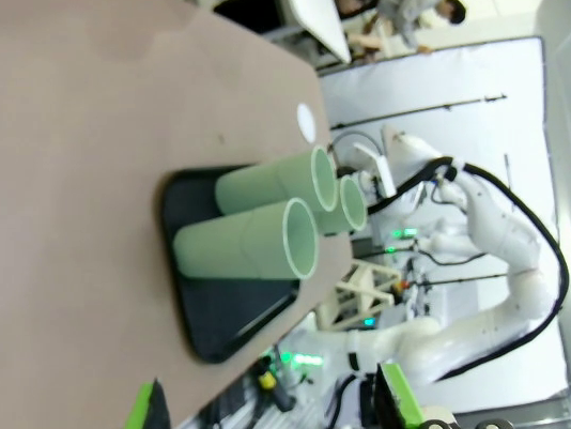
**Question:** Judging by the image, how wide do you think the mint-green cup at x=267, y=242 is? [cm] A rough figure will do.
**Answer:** 7 cm.

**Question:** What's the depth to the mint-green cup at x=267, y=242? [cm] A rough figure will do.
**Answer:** 39 cm.

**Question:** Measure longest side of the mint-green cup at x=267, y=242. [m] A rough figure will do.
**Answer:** 0.17 m.

